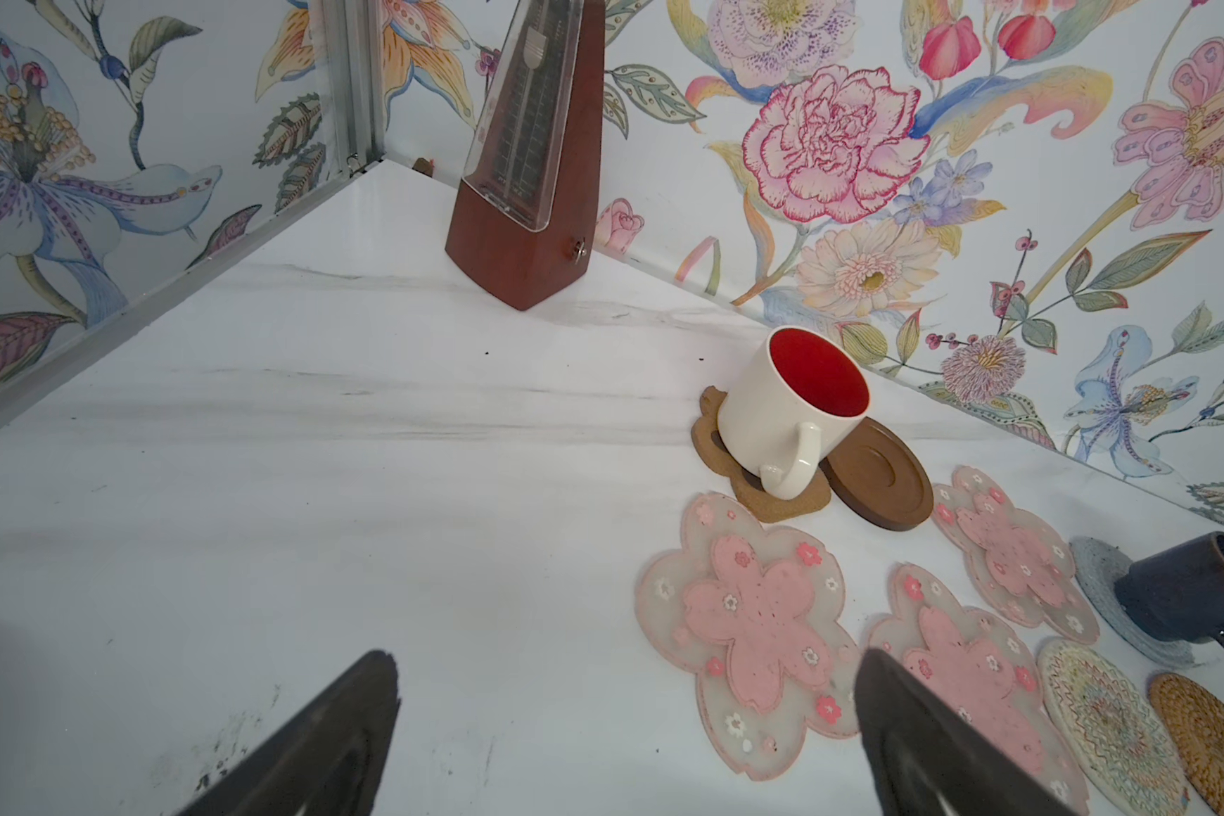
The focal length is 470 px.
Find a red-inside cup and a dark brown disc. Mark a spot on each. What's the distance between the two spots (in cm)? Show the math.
Red-inside cup: at (813, 364), depth ≈ 35.7 cm
Dark brown disc: at (879, 482), depth ≈ 40.6 cm
Offset across the image ≈ 11.8 cm
Depth offset = 40.6 − 35.7 = 4.9 cm
Distance = √(offset across the image² + depth offset²) = √(11.8² + 4.9²) = 12.8 cm
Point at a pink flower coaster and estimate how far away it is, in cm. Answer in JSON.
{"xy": [743, 596], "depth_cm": 30.3}
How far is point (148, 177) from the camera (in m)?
0.326
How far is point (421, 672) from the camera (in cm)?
22.4
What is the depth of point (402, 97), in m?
0.477
